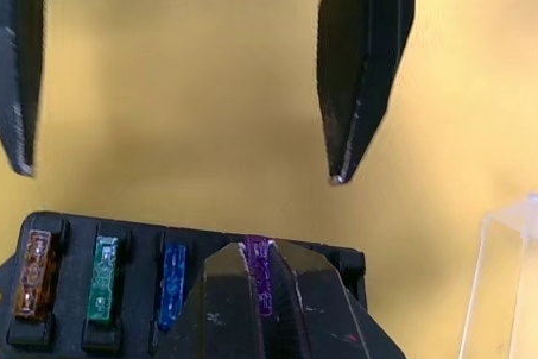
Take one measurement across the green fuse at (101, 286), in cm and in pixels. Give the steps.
Actual size: about 2.2 cm
Endpoints: (98, 323), (106, 237)
Apparent size = sqrt((106 - 98)^2 + (323 - 237)^2) = 86 px
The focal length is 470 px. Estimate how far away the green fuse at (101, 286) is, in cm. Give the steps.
Depth = focal length * actual size / apparent size = 470 * 2.2 / 86 = 12.0 cm
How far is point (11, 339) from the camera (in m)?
0.104
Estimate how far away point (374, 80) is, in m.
0.107
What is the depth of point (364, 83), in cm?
10.7
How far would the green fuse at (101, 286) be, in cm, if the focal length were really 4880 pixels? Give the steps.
Depth = focal length * actual size / apparent size = 4880 * 2.2 / 86 = 124.8 cm
